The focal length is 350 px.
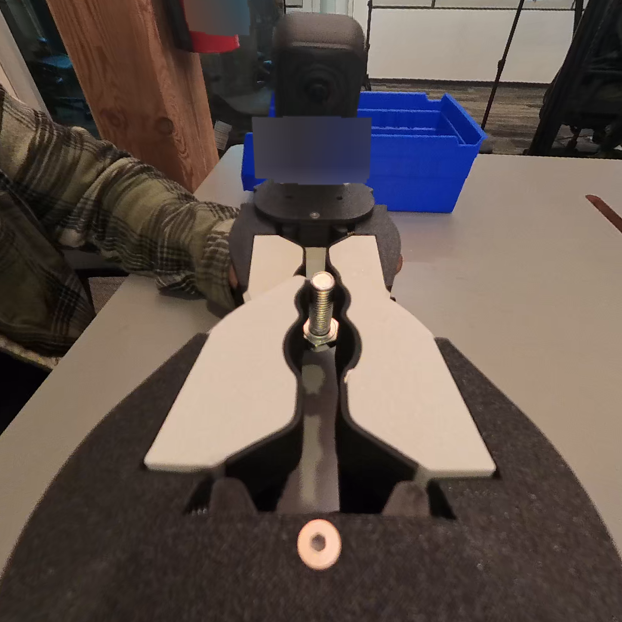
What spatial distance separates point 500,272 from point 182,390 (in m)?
0.39

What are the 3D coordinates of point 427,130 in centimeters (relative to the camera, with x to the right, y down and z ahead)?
(19.6, -30.3, 56.7)

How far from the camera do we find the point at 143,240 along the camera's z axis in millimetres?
348

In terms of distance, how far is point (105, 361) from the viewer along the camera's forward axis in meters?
0.30

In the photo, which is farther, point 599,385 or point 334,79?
point 599,385

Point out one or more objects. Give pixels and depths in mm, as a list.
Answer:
- blue bin (423,159): 410 mm
- threaded-on nut (320,334): 149 mm

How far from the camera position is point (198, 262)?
0.33m

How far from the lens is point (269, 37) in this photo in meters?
2.73

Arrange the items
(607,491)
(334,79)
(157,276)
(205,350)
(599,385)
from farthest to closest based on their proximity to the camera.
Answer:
1. (157,276)
2. (599,385)
3. (607,491)
4. (334,79)
5. (205,350)

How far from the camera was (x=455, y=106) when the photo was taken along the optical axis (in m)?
0.49

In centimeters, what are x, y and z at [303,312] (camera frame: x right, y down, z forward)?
(-0.2, 0.1, 12.3)

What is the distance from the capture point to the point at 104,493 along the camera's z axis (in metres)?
0.06

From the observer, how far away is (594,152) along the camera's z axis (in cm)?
222.6

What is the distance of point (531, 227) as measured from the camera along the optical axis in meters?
0.44

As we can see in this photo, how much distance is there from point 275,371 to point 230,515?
35 mm

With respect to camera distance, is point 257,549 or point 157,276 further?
point 157,276

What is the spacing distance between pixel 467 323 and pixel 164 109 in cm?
66.5

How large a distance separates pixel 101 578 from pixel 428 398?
0.06m
